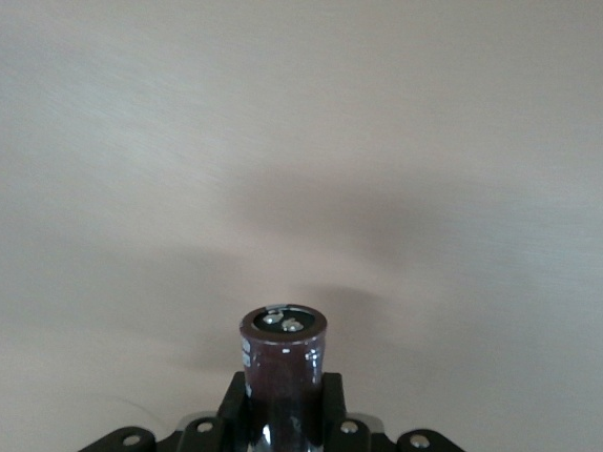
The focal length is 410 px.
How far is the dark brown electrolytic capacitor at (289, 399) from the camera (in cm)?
13.9
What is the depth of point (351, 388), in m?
0.219
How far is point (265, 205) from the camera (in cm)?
19.8
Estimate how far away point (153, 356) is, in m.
0.212
